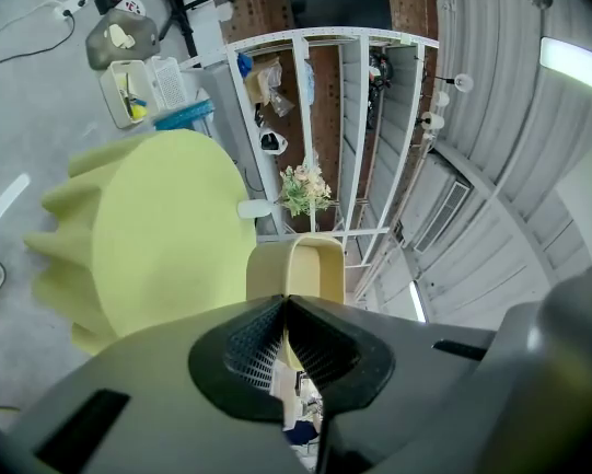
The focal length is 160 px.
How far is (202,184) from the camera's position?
14.12 inches

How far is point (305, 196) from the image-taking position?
49.9cm

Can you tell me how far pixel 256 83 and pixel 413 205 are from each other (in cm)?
270.1

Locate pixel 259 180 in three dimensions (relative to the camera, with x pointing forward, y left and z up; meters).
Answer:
(2.214, 0.509, 0.806)

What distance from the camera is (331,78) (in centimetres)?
123.8

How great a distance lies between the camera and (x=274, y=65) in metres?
0.77

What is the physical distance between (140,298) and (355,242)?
361.0 cm

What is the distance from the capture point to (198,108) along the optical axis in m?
0.86

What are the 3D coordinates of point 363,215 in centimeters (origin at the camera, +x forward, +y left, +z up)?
(282.0, -120.4, 37.1)

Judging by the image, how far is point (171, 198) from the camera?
25.8 centimetres

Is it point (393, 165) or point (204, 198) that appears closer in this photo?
point (204, 198)

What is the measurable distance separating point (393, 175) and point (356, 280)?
4.41m

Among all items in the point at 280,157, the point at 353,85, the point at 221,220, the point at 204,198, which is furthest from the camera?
the point at 280,157

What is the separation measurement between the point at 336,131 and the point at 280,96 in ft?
3.06

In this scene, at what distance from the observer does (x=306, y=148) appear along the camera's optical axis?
50.20 inches

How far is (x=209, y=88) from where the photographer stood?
1.08m

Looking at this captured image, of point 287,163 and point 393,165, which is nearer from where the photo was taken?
point 393,165

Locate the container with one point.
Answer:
(299, 266)
